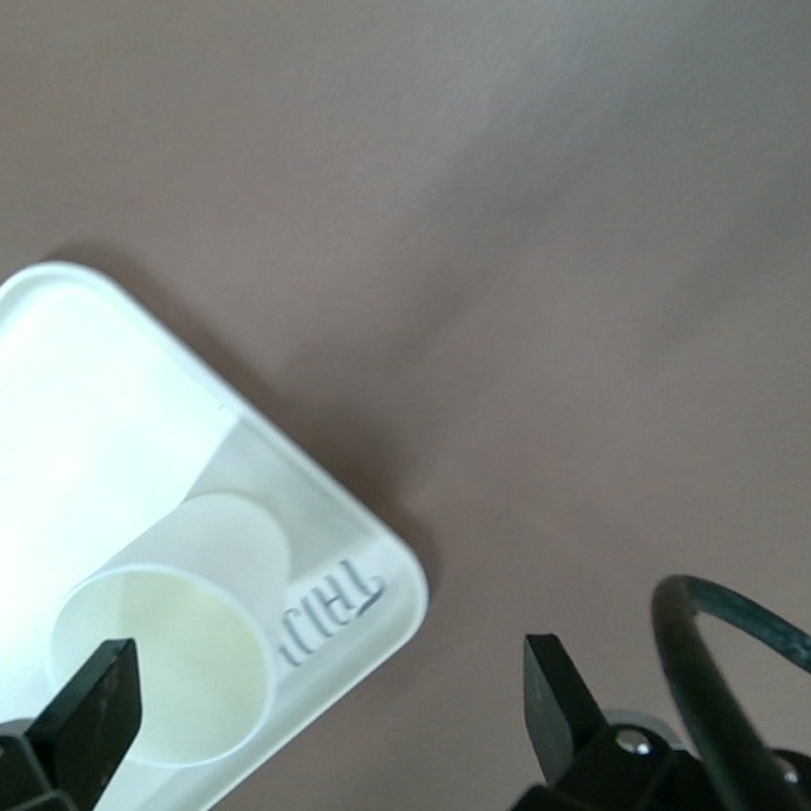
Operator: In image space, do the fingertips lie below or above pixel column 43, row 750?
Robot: Above.
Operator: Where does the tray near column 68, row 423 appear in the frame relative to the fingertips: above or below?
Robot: Above.
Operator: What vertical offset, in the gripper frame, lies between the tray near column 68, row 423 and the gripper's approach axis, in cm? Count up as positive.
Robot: 4.0
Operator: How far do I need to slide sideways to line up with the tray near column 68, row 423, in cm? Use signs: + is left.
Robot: 11.7
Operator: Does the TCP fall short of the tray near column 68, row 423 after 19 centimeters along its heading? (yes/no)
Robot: No.
